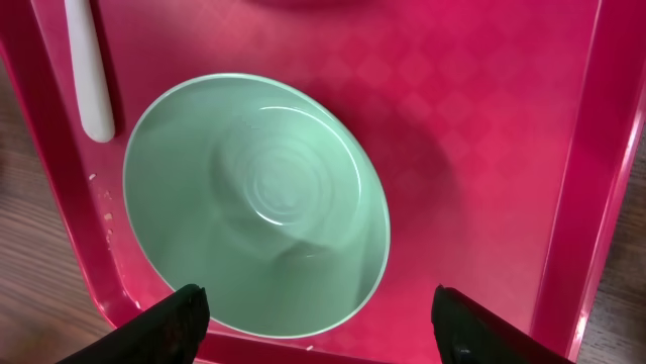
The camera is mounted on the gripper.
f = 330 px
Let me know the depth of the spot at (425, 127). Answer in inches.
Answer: 5.9 inches
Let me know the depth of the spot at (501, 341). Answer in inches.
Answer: 2.4 inches
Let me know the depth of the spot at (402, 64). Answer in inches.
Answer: 5.6 inches
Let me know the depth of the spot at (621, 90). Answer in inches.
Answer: 4.7 inches
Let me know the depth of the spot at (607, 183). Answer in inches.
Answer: 5.0 inches
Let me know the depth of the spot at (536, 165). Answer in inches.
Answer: 5.6 inches
